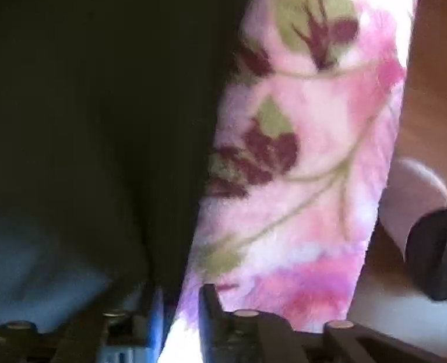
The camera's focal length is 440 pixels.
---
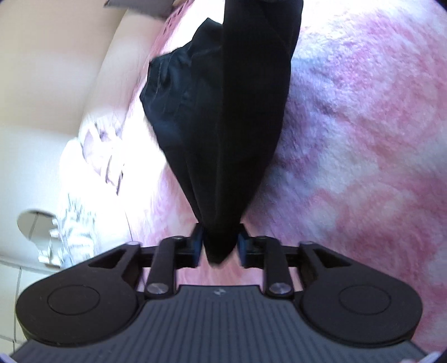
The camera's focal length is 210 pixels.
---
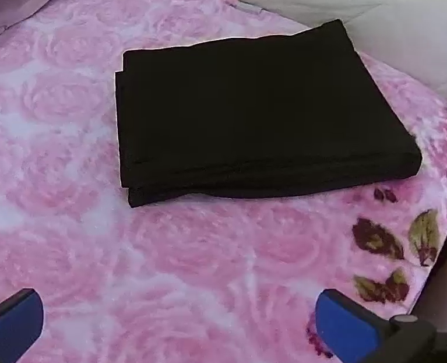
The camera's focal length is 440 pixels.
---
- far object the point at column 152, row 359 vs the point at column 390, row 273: The point at column 390, row 273.
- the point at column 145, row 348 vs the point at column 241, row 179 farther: The point at column 241, row 179.
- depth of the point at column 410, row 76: 59.9 centimeters.
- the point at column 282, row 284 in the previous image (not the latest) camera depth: 6.4 centimeters.
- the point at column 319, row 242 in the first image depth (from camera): 17.9 centimeters.
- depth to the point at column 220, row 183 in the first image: 18.2 centimeters.
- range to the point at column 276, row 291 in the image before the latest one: 6.1 centimeters.
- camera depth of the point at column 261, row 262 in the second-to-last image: 9.9 centimeters.
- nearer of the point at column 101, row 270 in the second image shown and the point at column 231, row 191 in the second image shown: The point at column 101, row 270 in the second image shown.
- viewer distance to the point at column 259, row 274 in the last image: 39.9 centimeters.
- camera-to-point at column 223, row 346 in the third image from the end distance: 10.2 centimeters.
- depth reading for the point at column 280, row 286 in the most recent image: 39.2 centimeters.
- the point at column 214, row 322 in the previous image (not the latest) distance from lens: 4.8 centimeters.
